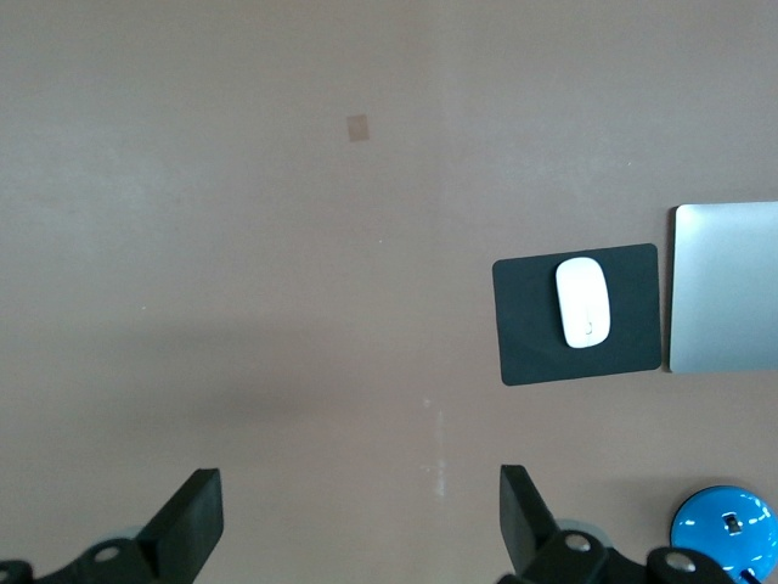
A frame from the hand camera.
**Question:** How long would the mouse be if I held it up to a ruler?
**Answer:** approximately 0.112 metres

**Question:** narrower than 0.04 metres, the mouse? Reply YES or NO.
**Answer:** NO

